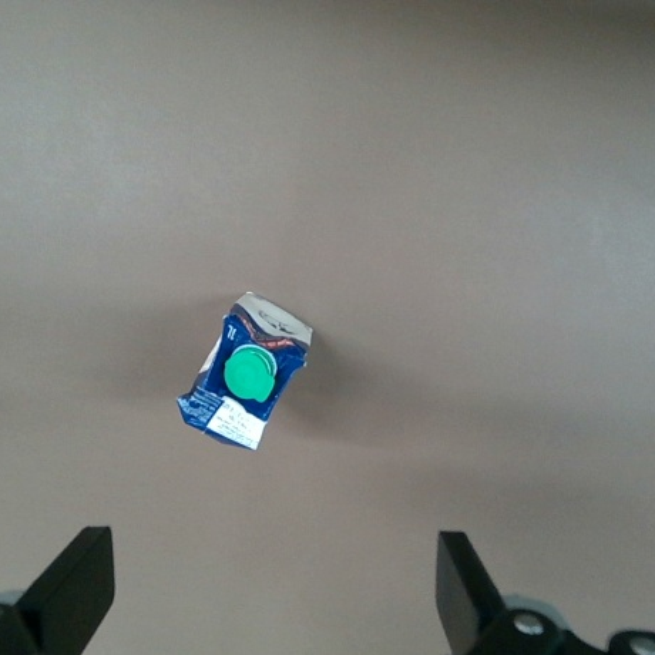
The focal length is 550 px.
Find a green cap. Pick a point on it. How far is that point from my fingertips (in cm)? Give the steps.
Where the fingertips would meet: pixel (280, 544), depth ≈ 16.4 cm
Green cap: pixel (251, 366), depth ≈ 35.0 cm
Forward = object depth − fingertip depth = 35.0 − 16.4 = 18.6 cm
Right of the fingertips ≈ -3.1 cm
Down from the fingertips ≈ -4.5 cm
Straight-line distance = √(forward² + right² + down²) = √(18.6² + (-3.1)² + (-4.5)²) = 19.4 cm
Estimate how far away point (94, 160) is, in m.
0.523
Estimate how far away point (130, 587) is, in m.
0.588
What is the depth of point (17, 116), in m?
0.517
